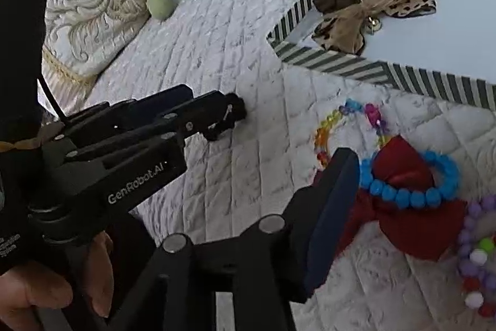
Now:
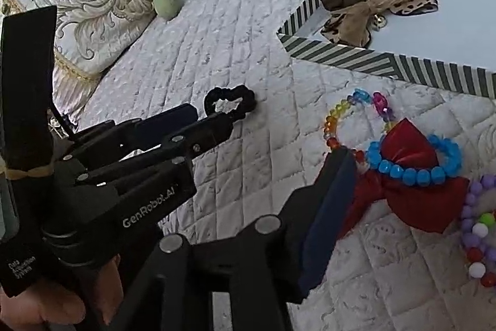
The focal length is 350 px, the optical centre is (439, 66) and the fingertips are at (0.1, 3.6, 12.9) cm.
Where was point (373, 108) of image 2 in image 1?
[366, 119]
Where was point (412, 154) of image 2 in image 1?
[406, 173]
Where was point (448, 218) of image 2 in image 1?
[444, 244]
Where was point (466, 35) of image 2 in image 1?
[466, 40]
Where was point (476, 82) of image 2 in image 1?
[475, 94]
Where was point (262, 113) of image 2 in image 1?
[252, 122]
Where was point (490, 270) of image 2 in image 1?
[488, 300]
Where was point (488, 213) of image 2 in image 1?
[487, 237]
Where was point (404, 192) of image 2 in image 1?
[397, 215]
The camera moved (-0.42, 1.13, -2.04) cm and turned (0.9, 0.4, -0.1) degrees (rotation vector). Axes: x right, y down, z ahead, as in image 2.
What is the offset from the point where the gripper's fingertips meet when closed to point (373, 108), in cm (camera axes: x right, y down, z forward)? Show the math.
In image 1: (366, 119)
Lens distortion: small
Without the rotation = (366, 119) rotated by (-0.9, -0.4, 0.1) degrees = (363, 125)
Shift in y = 125 - 108 = 17 px
Pixels from centre = 125 - 66 = 59 px
Depth = (focal length × move down - pixels from centre × move ahead) / shift = (350 × 1.13 - 59 × (-2.04)) / 17 = (395.5 - (-120.36)) / 17 = 515.86 / 17 = 30.3 cm
Right of the camera = (x - centre x) × depth / focal length = (373 - 439) × 30.3 / 350 = -5.7 cm
Down from the camera = (y - centre y) × depth / focal length = (108 - 66) × 30.3 / 350 = 3.6 cm
Offset = (right, down, depth) - fingertips = (-5.7, 3.6, 30.3) - (0.1, 3.6, 12.9) = (-5.8, 0.0, 17.4) cm
Between the fingers? no
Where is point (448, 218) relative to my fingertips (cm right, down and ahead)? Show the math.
In image 1: (444, 244)
Lens distortion: too large to triangulate
Estimated depth ≈ 20.0 cm
Right of the camera ≈ 0.6 cm
Down from the camera ≈ 9.3 cm
Offset = (right, down, depth) - fingertips = (0.6, 9.3, 20.0) - (0.1, 3.6, 12.9) = (0.5, 5.7, 7.1) cm
Between the fingers? no
